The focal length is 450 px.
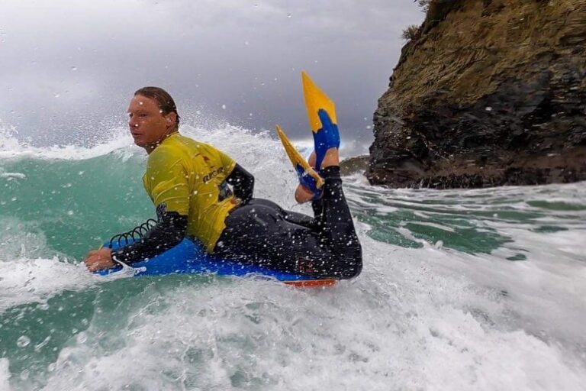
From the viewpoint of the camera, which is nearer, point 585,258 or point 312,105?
point 312,105

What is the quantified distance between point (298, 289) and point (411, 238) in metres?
2.78

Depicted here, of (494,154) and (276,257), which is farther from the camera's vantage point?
(494,154)

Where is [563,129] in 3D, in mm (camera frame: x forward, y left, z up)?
(8461, -5126, 1251)

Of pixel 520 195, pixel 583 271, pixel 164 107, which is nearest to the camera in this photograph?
pixel 164 107

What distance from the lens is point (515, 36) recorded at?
9.20 meters

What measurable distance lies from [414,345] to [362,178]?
406 inches

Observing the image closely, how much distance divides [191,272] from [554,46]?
27.5 ft

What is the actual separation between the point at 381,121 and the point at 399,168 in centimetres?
156

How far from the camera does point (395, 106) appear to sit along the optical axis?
11.6m

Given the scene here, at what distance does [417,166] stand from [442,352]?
8761 mm

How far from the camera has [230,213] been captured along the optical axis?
329cm

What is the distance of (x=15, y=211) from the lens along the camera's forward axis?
5.56 m

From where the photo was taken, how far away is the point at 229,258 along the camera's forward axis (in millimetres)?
3316

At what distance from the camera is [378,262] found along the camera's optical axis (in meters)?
4.21

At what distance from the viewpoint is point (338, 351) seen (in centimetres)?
257

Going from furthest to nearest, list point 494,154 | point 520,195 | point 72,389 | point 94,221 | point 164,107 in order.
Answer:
point 494,154 → point 520,195 → point 94,221 → point 164,107 → point 72,389

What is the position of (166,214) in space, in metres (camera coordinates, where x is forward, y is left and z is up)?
(2.84, 0.80, -0.12)

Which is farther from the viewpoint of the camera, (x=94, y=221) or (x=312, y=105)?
(x=94, y=221)

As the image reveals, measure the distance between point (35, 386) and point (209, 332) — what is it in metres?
0.89

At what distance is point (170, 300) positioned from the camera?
3.02 m

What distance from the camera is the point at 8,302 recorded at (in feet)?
9.44

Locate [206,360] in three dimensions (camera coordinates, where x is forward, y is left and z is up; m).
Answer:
(2.38, 0.46, -0.88)
